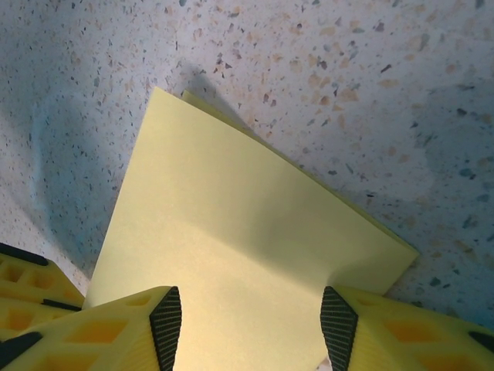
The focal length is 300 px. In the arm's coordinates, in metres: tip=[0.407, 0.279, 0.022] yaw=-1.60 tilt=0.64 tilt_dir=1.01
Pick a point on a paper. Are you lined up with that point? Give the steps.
Paper: at (247, 224)
Going straight down, the gripper lands at: (270, 286)
Gap right in the image ~ -0.009 m
Gap up in the image ~ 0.020 m
Image right, in the arm's axes = (cos(yaw), sin(yaw)) = (cos(-1.60), sin(-1.60)) = (-0.029, -1.000)
Image up, in the arm's axes = (-sin(yaw), cos(yaw)) = (1.000, -0.029)
Move = gap right * image right + gap up * image up = -0.009 * (-0.029, -1.000) + 0.020 * (1.000, -0.029) = (0.020, 0.008) m
Goal = tip + move = (0.407, 0.279) + (0.020, 0.008) = (0.427, 0.287) m
Length of the move = sqrt(0.020**2 + 0.008**2) = 0.022 m
Lined up (within 0.02 m)? 0.022 >= 0.02, so no
